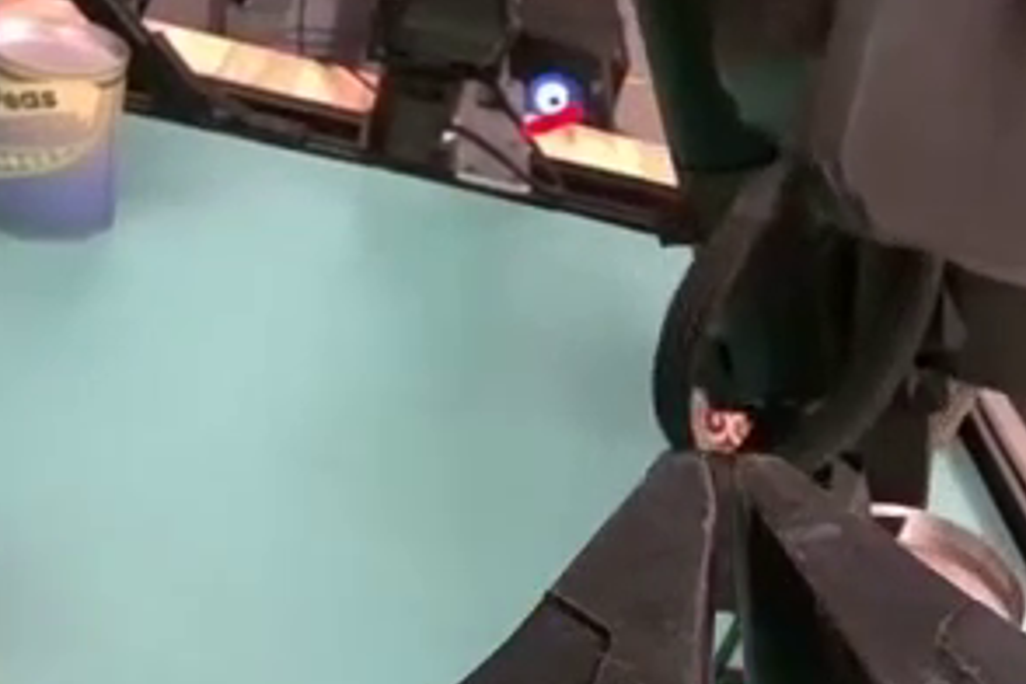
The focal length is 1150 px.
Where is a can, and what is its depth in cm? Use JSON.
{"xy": [54, 57], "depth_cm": 56.9}
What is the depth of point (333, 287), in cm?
64.8
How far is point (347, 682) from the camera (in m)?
0.437
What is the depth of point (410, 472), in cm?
54.5
